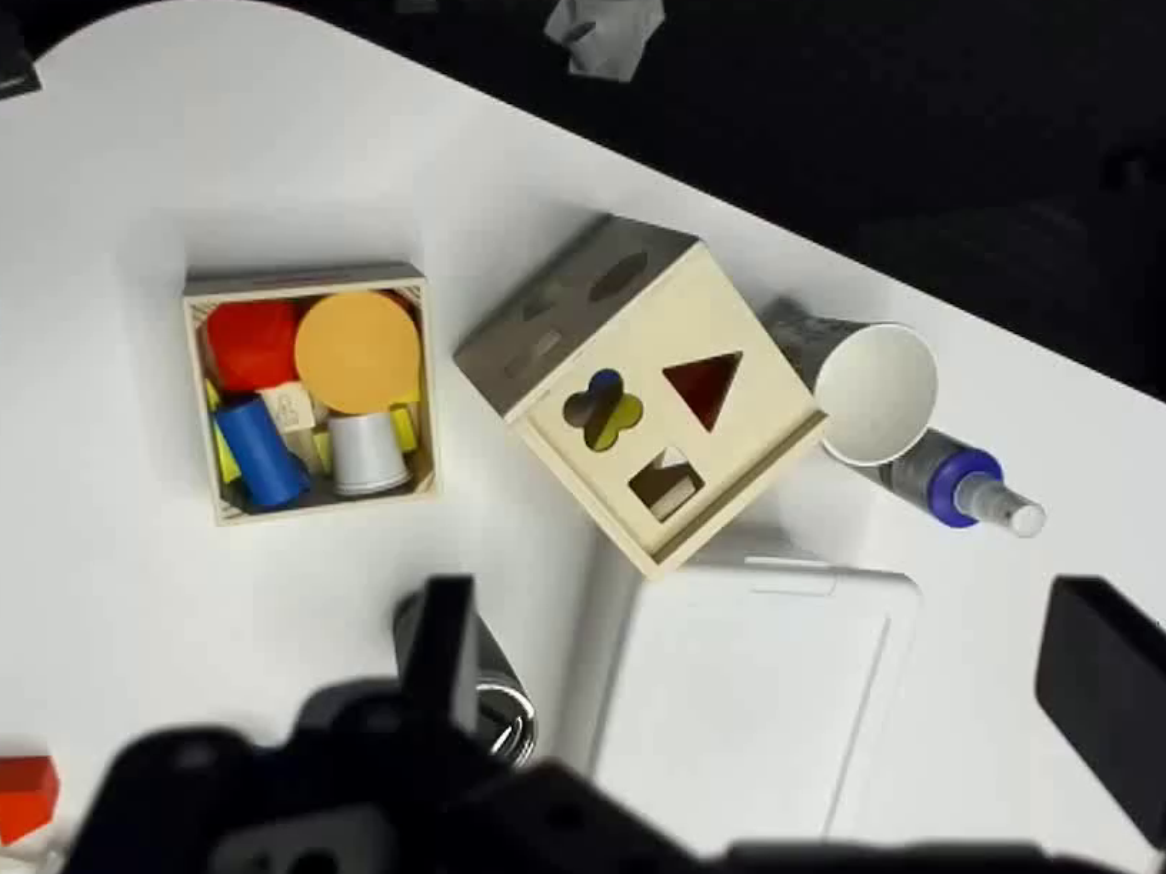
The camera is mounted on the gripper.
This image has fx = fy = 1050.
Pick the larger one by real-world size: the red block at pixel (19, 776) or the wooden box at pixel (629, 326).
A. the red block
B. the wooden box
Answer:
B.
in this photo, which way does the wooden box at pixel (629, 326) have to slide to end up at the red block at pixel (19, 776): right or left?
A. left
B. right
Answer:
A.
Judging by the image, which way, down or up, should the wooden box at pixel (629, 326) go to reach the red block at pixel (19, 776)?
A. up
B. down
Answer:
B.
